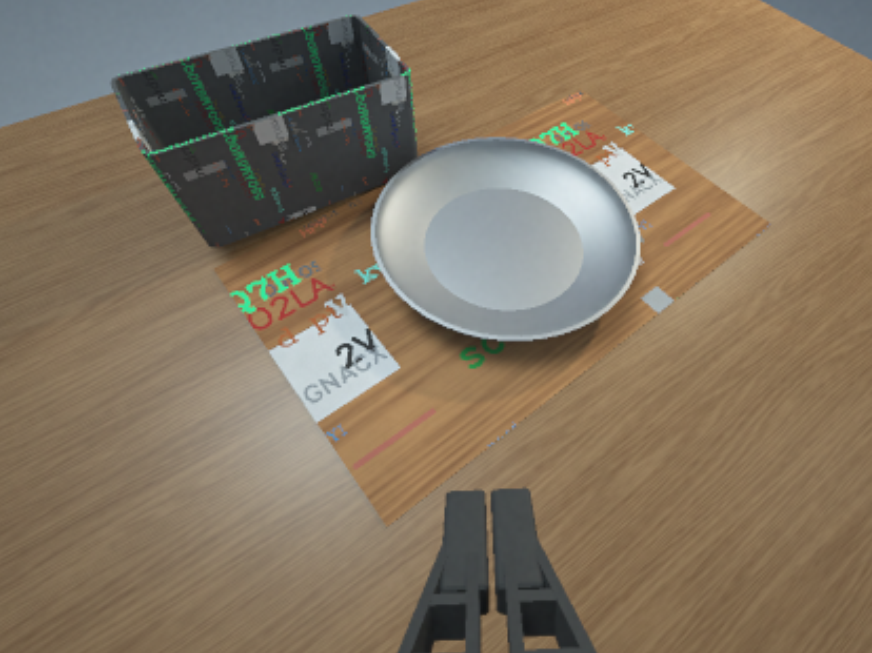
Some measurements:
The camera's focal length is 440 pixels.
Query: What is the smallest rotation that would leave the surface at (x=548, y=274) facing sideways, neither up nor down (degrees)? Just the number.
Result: 90
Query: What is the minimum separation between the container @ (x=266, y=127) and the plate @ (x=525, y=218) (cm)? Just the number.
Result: 1.2
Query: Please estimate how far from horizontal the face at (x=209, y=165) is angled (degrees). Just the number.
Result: 90
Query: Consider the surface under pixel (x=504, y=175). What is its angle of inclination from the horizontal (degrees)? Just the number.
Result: 23
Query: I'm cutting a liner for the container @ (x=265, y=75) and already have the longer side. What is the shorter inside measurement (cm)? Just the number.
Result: 8.1
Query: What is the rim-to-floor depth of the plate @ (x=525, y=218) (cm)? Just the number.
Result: 2.0
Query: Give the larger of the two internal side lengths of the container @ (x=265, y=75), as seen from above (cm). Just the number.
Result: 16.7
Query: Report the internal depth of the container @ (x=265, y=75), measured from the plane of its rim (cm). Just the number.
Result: 7.4
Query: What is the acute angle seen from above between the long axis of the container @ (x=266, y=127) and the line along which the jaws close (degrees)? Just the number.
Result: 31
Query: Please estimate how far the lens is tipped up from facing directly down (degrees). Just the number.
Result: 32
